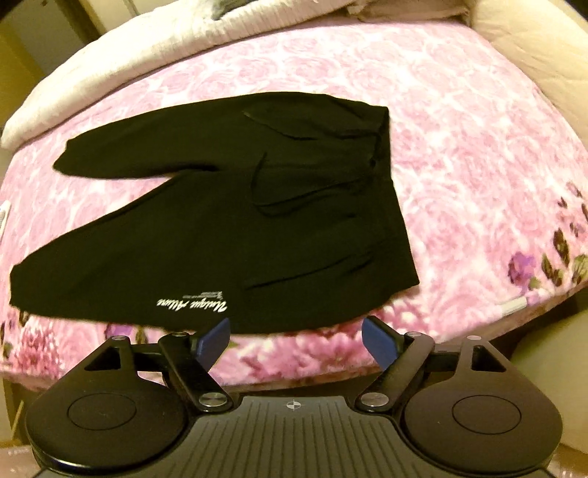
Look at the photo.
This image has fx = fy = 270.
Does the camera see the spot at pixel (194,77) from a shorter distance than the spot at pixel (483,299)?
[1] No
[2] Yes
[1]
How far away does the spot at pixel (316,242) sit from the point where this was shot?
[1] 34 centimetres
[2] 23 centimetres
[1]
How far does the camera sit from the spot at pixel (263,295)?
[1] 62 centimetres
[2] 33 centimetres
[2]
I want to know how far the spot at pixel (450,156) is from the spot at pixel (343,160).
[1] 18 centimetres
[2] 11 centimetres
[1]
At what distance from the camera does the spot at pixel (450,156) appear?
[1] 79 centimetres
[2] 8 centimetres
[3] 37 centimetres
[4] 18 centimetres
[3]
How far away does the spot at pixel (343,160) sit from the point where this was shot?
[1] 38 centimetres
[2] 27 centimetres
[1]
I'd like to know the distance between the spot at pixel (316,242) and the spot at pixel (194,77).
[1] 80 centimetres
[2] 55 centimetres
[2]
